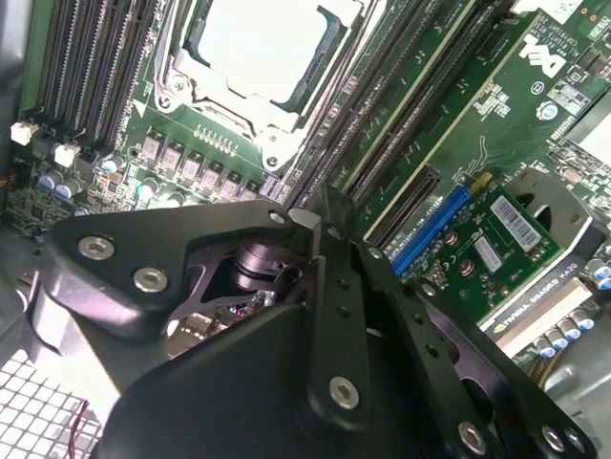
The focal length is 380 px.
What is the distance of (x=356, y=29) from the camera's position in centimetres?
14.9

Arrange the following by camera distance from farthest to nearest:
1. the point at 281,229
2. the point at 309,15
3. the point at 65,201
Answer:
1. the point at 65,201
2. the point at 309,15
3. the point at 281,229

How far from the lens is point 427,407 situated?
71 millimetres

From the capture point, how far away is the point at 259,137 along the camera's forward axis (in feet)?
0.573

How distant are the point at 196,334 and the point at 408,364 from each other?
0.552 feet

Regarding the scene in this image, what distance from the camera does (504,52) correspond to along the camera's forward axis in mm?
129

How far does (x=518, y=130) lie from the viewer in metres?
0.168

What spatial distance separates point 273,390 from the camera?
0.217 ft

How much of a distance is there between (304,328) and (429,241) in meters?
0.125

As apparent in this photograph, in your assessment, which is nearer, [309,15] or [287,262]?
[287,262]

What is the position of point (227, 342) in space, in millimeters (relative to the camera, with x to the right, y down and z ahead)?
(-15, 22, 72)

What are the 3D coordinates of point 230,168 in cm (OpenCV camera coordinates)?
(-3.6, -2.9, 18.7)

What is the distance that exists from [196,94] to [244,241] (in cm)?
9.3

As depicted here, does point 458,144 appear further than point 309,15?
Yes

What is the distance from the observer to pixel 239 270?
11.3 cm

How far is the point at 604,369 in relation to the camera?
0.204m

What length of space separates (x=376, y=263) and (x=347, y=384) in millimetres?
64

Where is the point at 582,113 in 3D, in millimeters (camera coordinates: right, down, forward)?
(121, -49, 162)

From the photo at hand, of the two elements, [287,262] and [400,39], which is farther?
[400,39]

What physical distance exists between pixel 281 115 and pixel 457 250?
0.318ft

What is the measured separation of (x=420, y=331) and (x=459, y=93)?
0.325 ft

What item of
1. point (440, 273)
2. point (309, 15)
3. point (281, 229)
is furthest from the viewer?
point (440, 273)

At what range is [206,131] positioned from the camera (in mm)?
179
